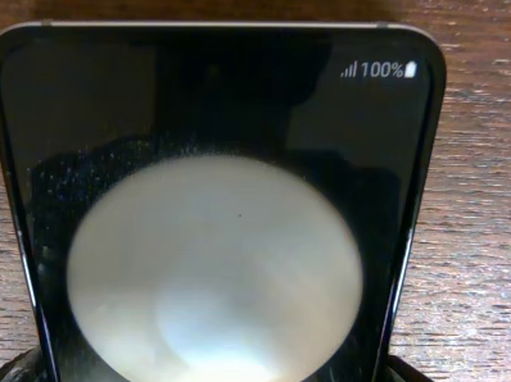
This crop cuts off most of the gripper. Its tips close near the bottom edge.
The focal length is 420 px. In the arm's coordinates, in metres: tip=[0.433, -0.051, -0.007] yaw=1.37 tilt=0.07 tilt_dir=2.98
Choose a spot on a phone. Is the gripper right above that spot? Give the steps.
Phone: pixel (218, 123)
Where the gripper would land: (217, 375)
Gap right in the picture ≈ 0.001 m
Gap up in the picture ≈ 0.057 m
Picture right, in the arm's axes = (cos(yaw), sin(yaw)) = (cos(1.37), sin(1.37)) = (0.199, 0.980)
Picture up, in the arm's axes = (-sin(yaw), cos(yaw)) = (-0.980, 0.199)
Move = gap right × picture right + gap up × picture up = 0.001 × (0.199, 0.980) + 0.057 × (-0.980, 0.199) = (-0.056, 0.012) m
Target = tip + move = (0.433, -0.051) + (-0.056, 0.012) = (0.377, -0.039) m
Distance to move = √((-0.056)² + 0.012²) = 0.057 m
Lined up (within 0.02 m)? 0.057 ≥ 0.02, so no
